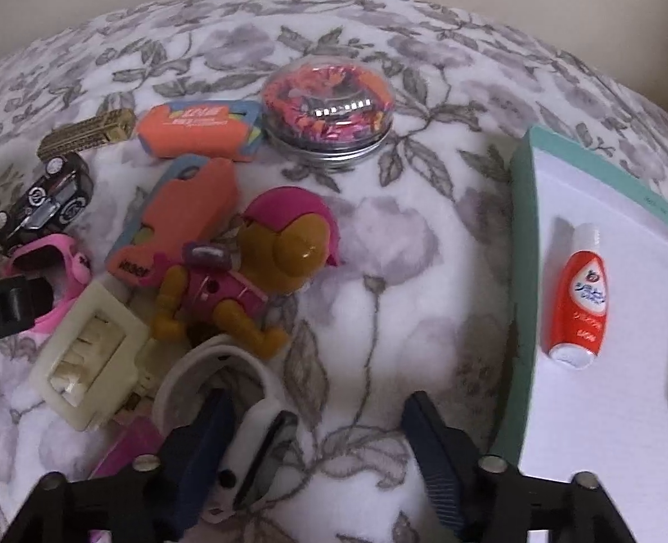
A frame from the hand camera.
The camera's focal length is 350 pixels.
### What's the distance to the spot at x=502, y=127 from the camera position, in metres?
0.197 m from the camera.

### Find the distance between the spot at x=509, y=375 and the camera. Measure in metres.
Estimated at 0.115 m.

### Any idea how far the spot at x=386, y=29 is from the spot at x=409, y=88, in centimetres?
That's roughly 10.2 cm.

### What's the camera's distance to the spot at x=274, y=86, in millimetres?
The depth is 169 mm.

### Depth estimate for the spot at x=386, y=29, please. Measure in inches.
It's about 9.9 in away.

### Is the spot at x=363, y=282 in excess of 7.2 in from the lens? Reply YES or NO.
NO

